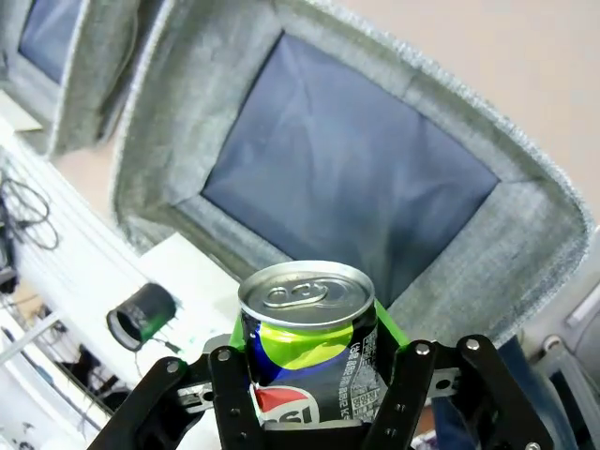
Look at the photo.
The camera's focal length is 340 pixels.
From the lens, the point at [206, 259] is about 28.3 cm away.
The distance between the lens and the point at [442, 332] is 24.7 cm.
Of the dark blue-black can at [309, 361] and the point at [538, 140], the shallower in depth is the dark blue-black can at [309, 361].
